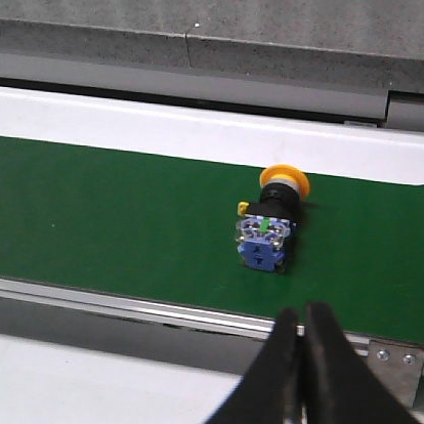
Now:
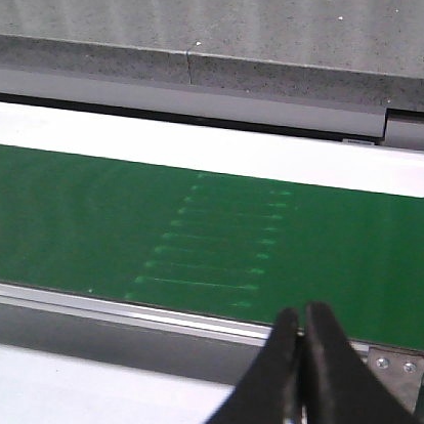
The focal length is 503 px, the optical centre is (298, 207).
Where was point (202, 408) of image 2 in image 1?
[206, 396]
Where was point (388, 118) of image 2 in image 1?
[390, 100]
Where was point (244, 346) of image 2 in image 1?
[246, 339]
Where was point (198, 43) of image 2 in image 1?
[196, 25]
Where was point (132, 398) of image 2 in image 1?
[139, 388]
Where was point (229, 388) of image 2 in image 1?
[233, 377]
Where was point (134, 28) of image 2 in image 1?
[131, 9]
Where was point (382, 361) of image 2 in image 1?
[383, 353]
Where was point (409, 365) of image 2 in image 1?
[408, 357]
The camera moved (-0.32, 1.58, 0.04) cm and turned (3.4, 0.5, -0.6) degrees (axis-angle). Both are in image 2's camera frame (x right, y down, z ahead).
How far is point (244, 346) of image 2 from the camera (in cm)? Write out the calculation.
Match in image 1: (246, 339)
Lens distortion: small
With the camera's turn undone = (246, 339) rotated by (-3.4, -0.5, 0.6) degrees = (239, 371)
Disparity in y = 371 − 346 = 25 px
Pixels from centre = 371 − 207 = 164 px
Depth = (focal length × move down − pixels from centre × move ahead) / disparity = (503 × 1.58 − 164 × 0.04) / 25 = (794.74 − 6.56) / 25 = 788.18 / 25 = 31.5 cm
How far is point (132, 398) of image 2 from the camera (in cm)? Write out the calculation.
Match in image 1: (139, 388)
Lens distortion: small
With the camera's turn undone = (139, 388) rotated by (-3.4, -0.5, 0.6) degrees = (128, 421)
Disparity in y = 421 − 398 = 23 px
Pixels from centre = 421 − 207 = 214 px
Depth = (focal length × move down − pixels from centre × move ahead) / disparity = (503 × 1.58 − 214 × 0.04) / 23 = (794.74 − 8.56) / 23 = 786.18 / 23 = 34.2 cm
